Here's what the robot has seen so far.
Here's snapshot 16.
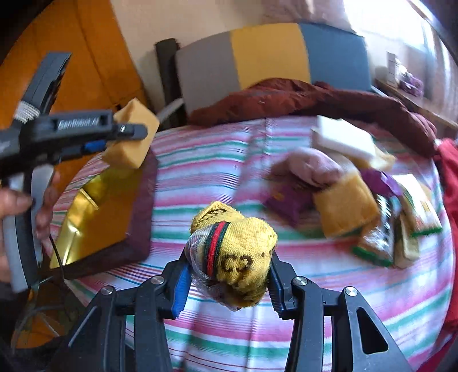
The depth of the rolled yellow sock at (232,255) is 81 mm.
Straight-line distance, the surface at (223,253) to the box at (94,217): 410 mm.
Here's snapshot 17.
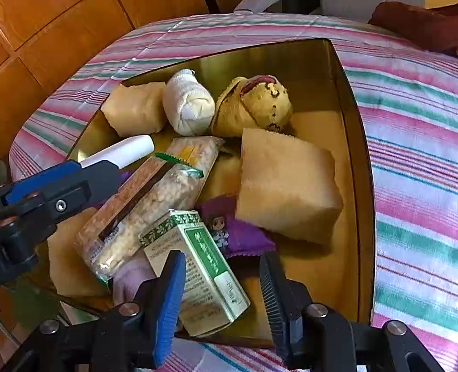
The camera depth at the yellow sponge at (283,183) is 148 mm.
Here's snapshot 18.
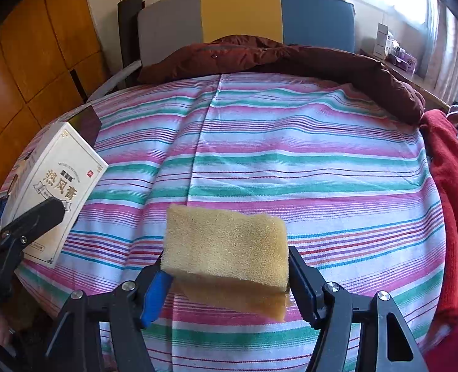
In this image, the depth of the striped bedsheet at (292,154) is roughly 216 mm.
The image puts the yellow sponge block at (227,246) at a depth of 90 mm.
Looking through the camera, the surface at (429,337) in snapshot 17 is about 114 mm away.
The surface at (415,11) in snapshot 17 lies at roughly 232 mm from the camera.
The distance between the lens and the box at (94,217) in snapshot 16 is 336 mm.
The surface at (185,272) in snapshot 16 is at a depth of 86 mm.
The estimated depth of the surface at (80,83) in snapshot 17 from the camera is 529 mm.
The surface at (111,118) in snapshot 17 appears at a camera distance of 290 mm.
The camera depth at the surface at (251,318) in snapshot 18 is 115 mm.
